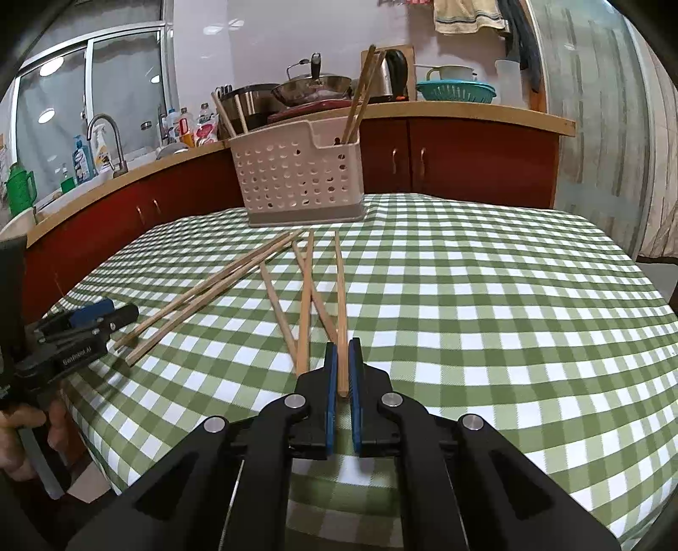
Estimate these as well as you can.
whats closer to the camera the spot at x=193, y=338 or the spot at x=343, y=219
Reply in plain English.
The spot at x=193, y=338 is closer.

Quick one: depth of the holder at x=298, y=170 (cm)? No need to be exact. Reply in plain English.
The camera is 32 centimeters from the holder at x=298, y=170.

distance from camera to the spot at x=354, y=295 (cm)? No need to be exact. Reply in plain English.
I'd say 21 centimeters.

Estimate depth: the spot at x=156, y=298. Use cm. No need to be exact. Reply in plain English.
It's 25 centimeters away.

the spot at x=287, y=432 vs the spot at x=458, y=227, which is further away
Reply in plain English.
The more distant is the spot at x=458, y=227.

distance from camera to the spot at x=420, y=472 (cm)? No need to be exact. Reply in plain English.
Around 4 centimeters.

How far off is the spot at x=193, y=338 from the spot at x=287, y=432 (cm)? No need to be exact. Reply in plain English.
My estimate is 16 centimeters.

